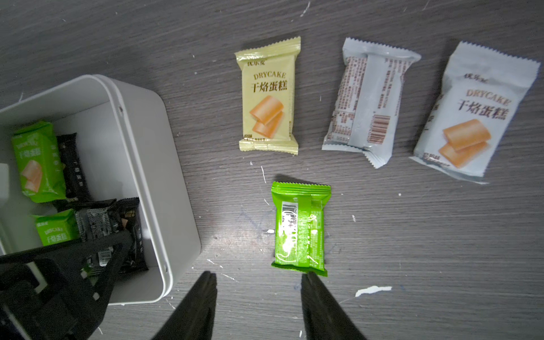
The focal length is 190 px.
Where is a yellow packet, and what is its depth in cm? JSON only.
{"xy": [267, 64], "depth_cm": 16.0}
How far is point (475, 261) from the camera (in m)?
0.166
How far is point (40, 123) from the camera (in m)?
0.198
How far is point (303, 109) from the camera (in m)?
0.174
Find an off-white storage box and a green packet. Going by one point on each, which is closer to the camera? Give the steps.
Off-white storage box: pixel (138, 136), depth ≈ 15.5 cm
Green packet: pixel (301, 201), depth ≈ 17.7 cm
Depths: 15.5 < 17.7
Closer: off-white storage box
